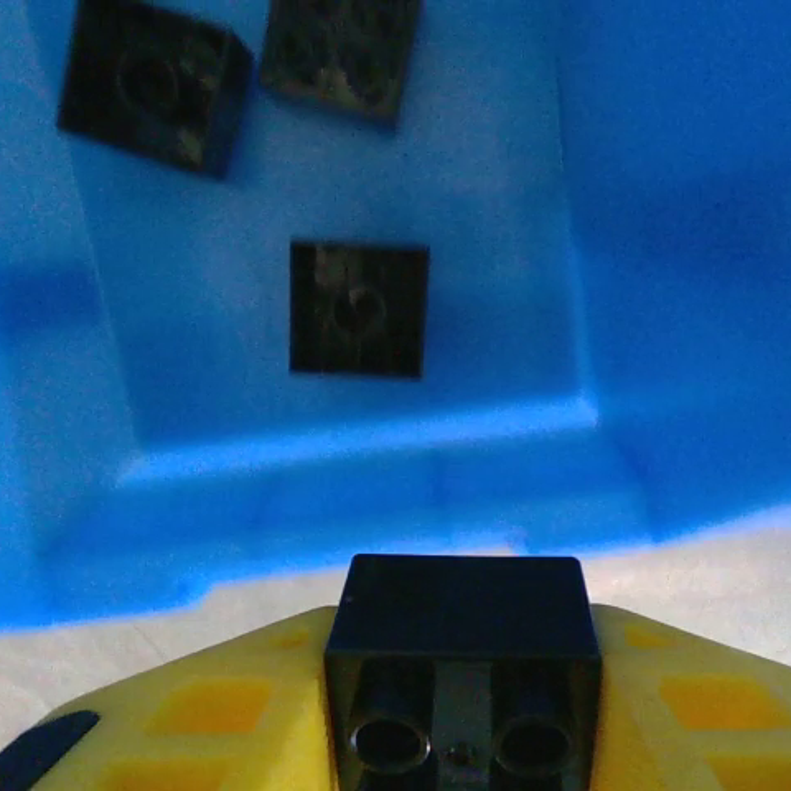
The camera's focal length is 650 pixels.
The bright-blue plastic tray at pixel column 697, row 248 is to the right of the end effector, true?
Yes.
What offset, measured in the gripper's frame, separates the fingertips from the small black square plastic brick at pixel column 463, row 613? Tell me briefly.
Looks like 0.0 centimetres to the right, 1.4 centimetres up and 0.9 centimetres back.
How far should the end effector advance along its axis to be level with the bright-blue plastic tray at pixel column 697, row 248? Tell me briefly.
3.6 centimetres forward.
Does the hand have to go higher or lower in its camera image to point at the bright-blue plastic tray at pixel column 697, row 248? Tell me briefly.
Move up in the image.
